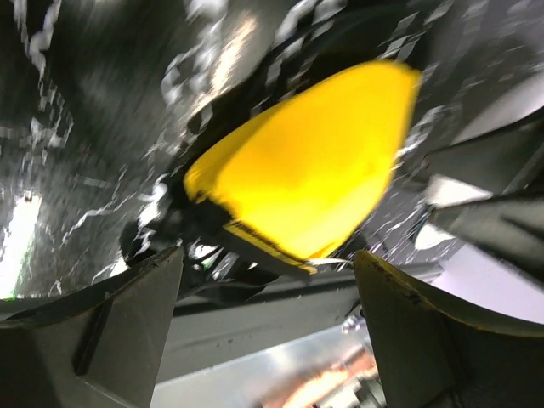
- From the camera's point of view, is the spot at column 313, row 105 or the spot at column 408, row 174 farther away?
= spot at column 408, row 174
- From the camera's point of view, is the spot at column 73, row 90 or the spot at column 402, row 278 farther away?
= spot at column 73, row 90
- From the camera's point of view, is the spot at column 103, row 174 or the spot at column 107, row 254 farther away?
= spot at column 107, row 254
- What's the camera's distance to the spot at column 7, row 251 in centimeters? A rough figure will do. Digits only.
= 15
